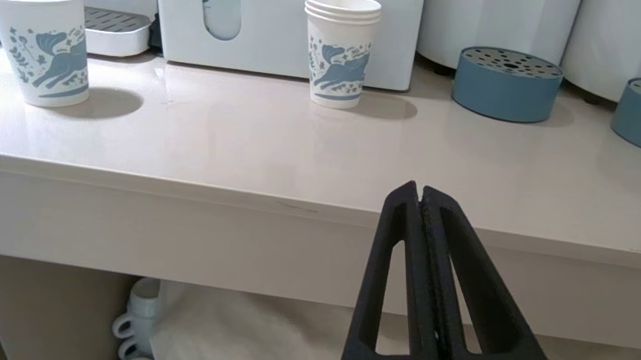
Q1. the depth at the spot at (x=360, y=163)? A rough figure will do.
A1. It's roughly 43 centimeters from the lens.

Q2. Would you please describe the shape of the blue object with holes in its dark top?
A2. It is a short, round cylinder with a flat top.

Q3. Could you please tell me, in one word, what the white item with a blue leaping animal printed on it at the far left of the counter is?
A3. Cup

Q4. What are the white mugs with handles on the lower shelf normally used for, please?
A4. Drinking hot beverages

